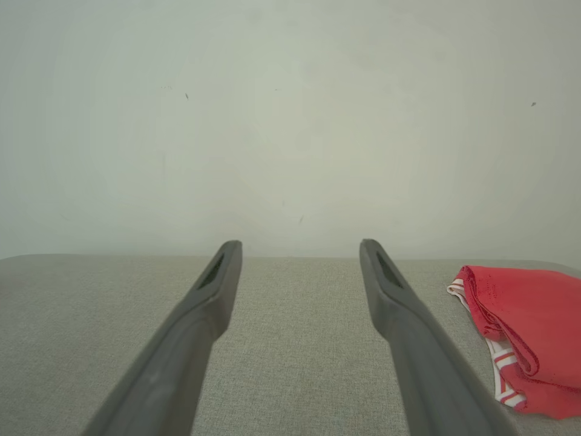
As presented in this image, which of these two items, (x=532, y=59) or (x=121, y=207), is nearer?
(x=532, y=59)

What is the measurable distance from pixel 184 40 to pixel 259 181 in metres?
0.25

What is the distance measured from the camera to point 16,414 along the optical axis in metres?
0.24

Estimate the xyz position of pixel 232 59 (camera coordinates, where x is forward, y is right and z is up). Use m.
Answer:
(0.462, -0.089, 0.246)

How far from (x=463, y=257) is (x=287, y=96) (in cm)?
42.1

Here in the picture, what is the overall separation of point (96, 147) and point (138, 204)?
0.13m

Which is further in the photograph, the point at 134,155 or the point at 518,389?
the point at 134,155

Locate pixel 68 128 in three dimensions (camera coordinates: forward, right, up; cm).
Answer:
(57.2, -41.8, 17.0)

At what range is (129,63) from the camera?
1.631 ft

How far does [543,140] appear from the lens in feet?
1.38

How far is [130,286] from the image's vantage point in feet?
1.30

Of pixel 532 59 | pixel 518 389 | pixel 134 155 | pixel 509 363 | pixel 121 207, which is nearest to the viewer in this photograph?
pixel 518 389

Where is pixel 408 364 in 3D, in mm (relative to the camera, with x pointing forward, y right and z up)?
(67, 27, -34)

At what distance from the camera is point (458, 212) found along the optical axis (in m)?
0.49

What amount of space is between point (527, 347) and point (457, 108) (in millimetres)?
347

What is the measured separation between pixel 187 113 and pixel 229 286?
1.615 ft

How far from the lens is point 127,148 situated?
1.856 feet

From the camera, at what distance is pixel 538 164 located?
1.425 feet

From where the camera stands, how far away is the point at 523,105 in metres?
0.41

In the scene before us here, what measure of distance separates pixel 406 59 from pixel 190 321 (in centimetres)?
46.6

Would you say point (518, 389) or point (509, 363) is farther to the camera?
point (509, 363)

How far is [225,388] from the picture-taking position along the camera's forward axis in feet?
0.81

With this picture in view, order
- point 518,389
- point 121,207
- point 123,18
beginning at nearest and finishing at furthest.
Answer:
point 518,389, point 123,18, point 121,207
